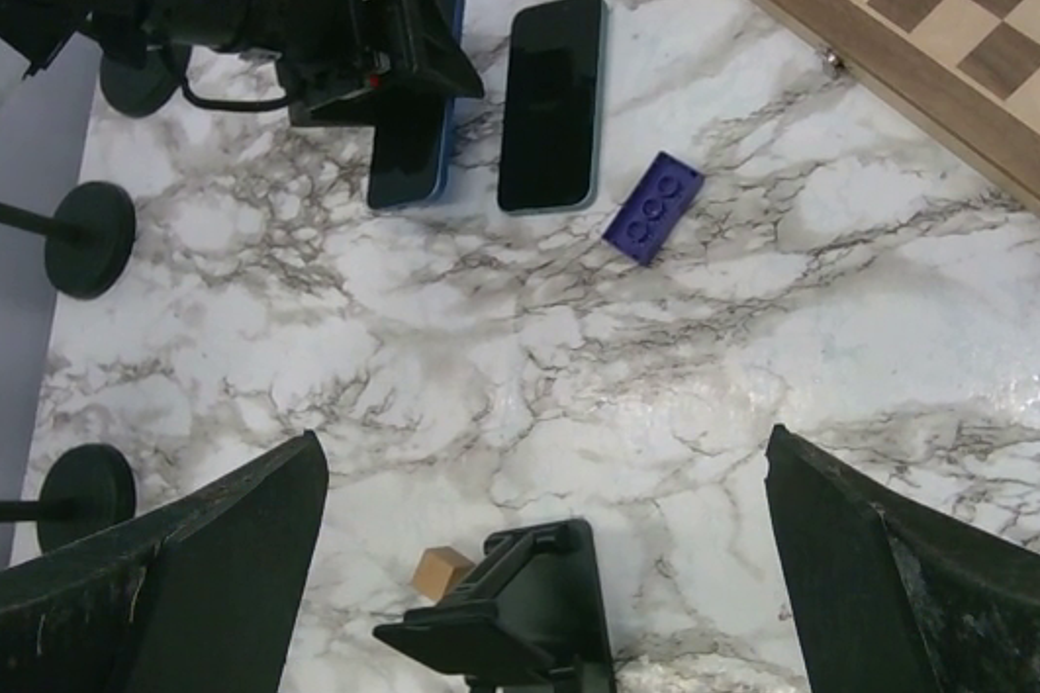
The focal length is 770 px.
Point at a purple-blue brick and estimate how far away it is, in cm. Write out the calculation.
Pixel: (651, 212)
Endpoints: (625, 251), (683, 165)
Apparent size = sqrt((683 - 625)^2 + (251 - 165)^2) = 104 px
Real size: about 6.1 cm
Depth = focal length * real size / apparent size = 770 * 6.1 / 104 = 45.2 cm
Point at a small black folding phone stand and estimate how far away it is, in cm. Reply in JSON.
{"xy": [533, 607], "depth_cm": 45.1}
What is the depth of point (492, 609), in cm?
35.0
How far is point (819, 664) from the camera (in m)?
0.118
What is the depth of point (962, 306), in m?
0.387
